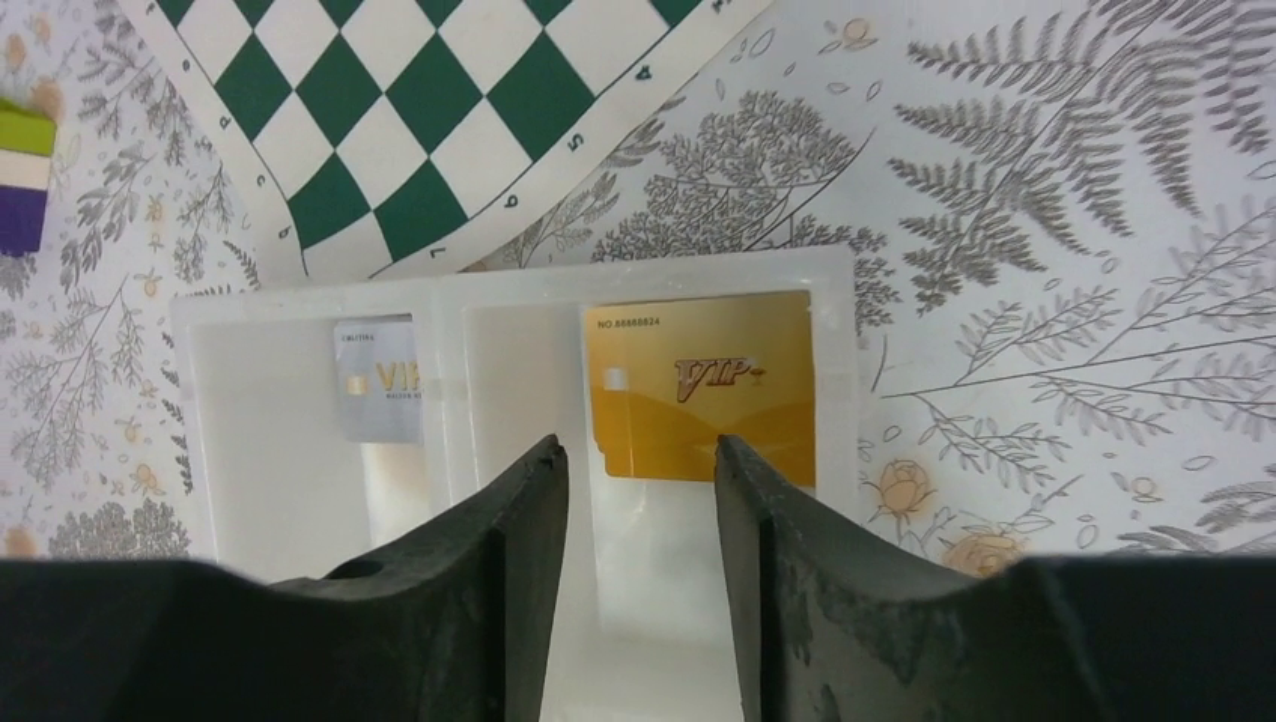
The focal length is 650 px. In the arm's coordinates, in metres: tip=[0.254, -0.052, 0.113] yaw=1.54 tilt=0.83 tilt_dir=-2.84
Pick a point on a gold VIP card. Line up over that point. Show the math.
Gold VIP card: pixel (701, 364)
Where the gripper would land: (730, 393)
Error right in the picture ≈ -0.011 m
Error up in the picture ≈ 0.010 m
Picture right, in the arm's axes = (cos(yaw), sin(yaw)) = (cos(1.54), sin(1.54)) = (0.031, 1.000)
Picture up, in the arm's axes = (-sin(yaw), cos(yaw)) = (-1.000, 0.031)
Move = error right × picture right + error up × picture up = -0.011 × (0.031, 1.000) + 0.010 × (-1.000, 0.031) = (-0.010, -0.011) m
New position = tip + move = (0.254, -0.052) + (-0.010, -0.011) = (0.244, -0.063) m
Distance to move = √((-0.010)² + (-0.011)²) = 0.015 m
Lined up before the move (within 0.02 m)? 0.015 < 0.02, so yes
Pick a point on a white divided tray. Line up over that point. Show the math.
White divided tray: pixel (312, 497)
Where the gripper would land: (730, 393)
Error right in the picture ≈ -0.183 m
Error up in the picture ≈ -0.052 m
Picture right, in the arm's axes = (cos(yaw), sin(yaw)) = (cos(1.54), sin(1.54)) = (0.031, 1.000)
Picture up, in the arm's axes = (-sin(yaw), cos(yaw)) = (-1.000, 0.031)
Move = error right × picture right + error up × picture up = -0.183 × (0.031, 1.000) + (-0.052) × (-1.000, 0.031) = (0.046, -0.185) m
New position = tip + move = (0.254, -0.052) + (0.046, -0.185) = (0.300, -0.237) m
Distance to move = √(0.046² + (-0.185)²) = 0.191 m
Lined up before the move (within 0.02 m)? 0.191 ≥ 0.02, so no
